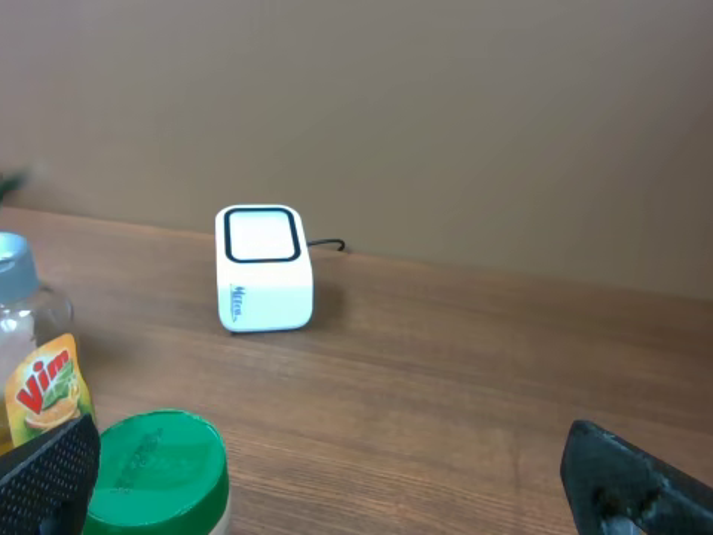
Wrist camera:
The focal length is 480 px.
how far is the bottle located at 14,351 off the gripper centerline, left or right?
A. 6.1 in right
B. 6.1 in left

B. 6.1 in left

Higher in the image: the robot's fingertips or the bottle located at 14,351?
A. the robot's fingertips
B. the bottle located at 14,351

B. the bottle located at 14,351

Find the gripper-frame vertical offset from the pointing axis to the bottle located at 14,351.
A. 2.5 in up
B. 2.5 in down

B. 2.5 in down

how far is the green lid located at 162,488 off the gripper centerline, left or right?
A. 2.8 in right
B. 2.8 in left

B. 2.8 in left

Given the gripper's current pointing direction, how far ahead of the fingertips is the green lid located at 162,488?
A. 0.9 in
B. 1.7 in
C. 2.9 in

C. 2.9 in

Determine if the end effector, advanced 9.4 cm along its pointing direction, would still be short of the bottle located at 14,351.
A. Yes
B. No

A. Yes

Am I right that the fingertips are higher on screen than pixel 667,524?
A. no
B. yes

B. yes

